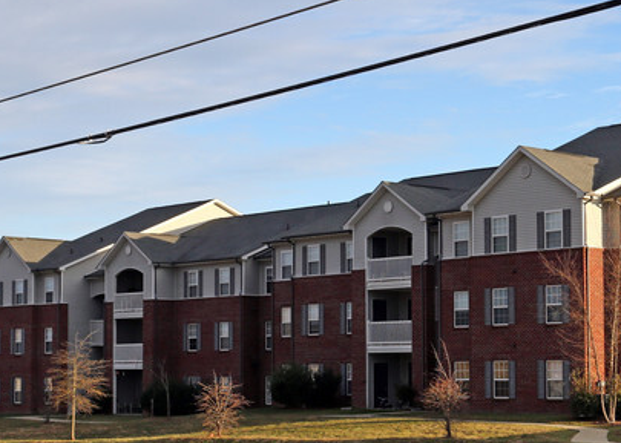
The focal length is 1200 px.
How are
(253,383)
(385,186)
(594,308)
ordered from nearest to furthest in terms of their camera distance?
(594,308) < (385,186) < (253,383)

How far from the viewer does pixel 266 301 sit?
62.7m

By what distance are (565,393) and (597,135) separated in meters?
13.6

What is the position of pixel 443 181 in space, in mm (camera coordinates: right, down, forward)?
(6203, -1858, 55676)

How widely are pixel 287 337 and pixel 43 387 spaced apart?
18928mm

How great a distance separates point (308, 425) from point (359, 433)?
13.4 feet

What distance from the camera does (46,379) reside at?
7009 centimetres

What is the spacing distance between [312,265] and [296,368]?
537 cm

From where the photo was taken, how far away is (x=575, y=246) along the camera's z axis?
42.9 m

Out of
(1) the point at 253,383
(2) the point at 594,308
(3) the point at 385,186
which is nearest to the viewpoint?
(2) the point at 594,308

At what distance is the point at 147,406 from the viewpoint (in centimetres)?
6200

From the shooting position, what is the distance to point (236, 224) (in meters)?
68.1

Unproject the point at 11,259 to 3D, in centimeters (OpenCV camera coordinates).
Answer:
(-1778, 232, 7396)

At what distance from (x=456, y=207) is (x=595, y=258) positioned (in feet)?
22.8

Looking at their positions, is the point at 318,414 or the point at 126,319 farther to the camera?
the point at 126,319

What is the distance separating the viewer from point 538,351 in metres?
44.2

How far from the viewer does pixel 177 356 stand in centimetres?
6533

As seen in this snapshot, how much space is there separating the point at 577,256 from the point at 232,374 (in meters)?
24.5

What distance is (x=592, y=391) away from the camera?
40.8 metres

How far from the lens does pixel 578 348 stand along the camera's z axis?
140 ft

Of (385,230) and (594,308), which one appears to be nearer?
(594,308)

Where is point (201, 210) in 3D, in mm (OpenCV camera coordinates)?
(-6302, -614, 71120)

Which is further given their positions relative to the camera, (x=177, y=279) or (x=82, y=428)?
(x=177, y=279)
